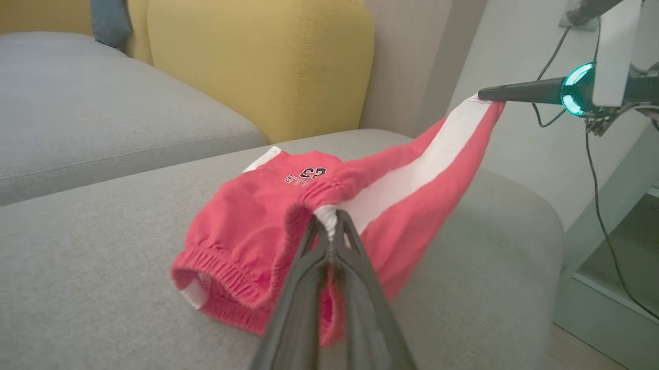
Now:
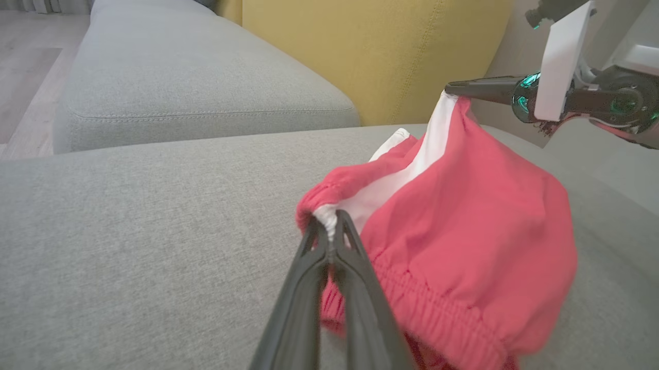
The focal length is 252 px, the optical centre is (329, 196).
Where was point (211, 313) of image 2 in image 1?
[65, 309]
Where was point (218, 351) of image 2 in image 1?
[67, 331]
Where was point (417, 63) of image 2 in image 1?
[300, 86]
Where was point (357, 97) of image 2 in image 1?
[260, 120]
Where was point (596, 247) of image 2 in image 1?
hidden
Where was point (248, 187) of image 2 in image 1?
[115, 218]
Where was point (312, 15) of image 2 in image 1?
[211, 51]
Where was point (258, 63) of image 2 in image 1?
[157, 104]
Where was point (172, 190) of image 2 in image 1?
[47, 231]
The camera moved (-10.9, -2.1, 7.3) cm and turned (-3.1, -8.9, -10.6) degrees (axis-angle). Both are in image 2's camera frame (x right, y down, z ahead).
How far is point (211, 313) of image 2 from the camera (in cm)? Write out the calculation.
Same point in image 1: (65, 309)
Lens distortion: too large to triangulate
Estimated depth ~ 12.4 cm
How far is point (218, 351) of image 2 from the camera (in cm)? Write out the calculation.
Same point in image 1: (67, 331)
Lens distortion: too large to triangulate
Estimated depth ~ 11.2 cm
